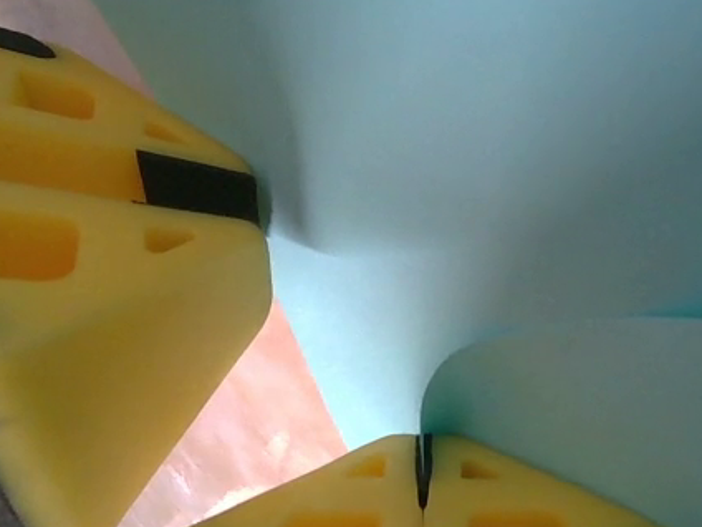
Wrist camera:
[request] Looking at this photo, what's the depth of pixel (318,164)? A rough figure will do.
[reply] ~8 centimetres
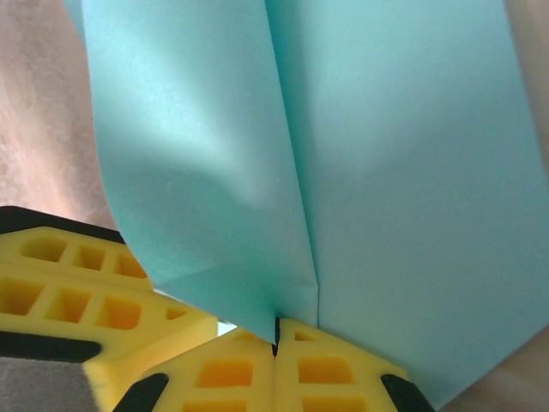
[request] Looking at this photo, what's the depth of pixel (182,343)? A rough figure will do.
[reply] ~9 centimetres
